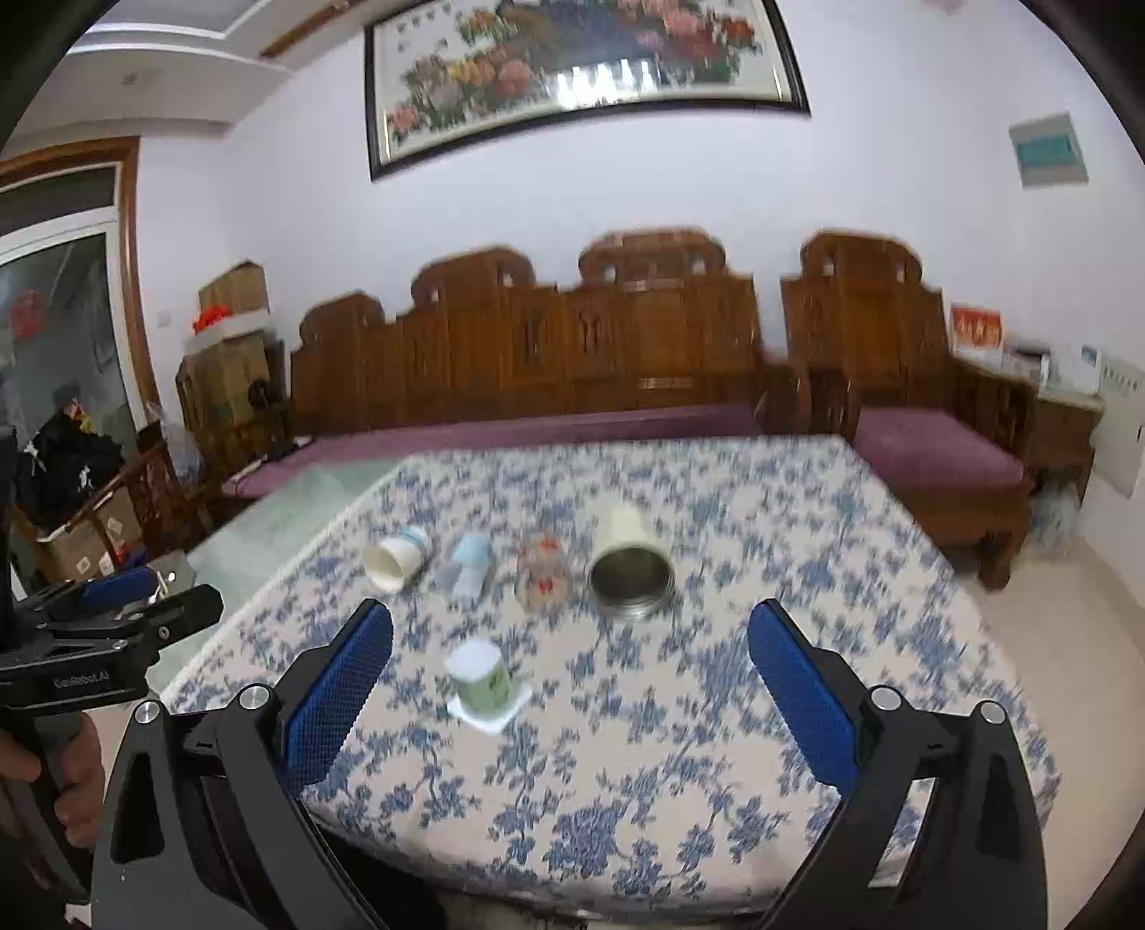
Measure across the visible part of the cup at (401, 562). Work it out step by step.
Real span ≈ 6.2 cm
Endpoints: (388, 537), (411, 580)
Span in the image = √((411 − 388)² + (580 − 537)²) = 49 px
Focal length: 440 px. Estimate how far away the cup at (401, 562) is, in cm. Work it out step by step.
Distance = focal length × real span ÷ span in the image = 440 × 6.2 ÷ 49 = 55.7 cm
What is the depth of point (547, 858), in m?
0.22
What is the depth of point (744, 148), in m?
1.17
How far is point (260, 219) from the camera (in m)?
1.64
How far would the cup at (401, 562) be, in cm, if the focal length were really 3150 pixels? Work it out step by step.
Distance = focal length × real span ÷ span in the image = 3150 × 6.2 ÷ 49 = 398.6 cm
